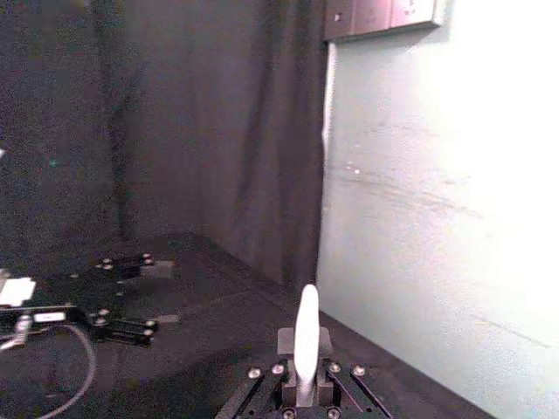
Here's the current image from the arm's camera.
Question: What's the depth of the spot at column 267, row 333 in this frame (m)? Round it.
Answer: I'd say 0.48m.

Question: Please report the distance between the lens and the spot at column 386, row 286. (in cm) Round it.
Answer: It's roughly 81cm from the lens.

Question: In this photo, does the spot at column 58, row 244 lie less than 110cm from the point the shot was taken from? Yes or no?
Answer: yes

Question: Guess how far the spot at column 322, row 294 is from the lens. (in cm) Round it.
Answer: I'd estimate 97cm.

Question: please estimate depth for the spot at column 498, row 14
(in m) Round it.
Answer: 0.57m from the camera.

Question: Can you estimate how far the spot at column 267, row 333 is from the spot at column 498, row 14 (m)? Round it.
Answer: Looks like 0.64m.

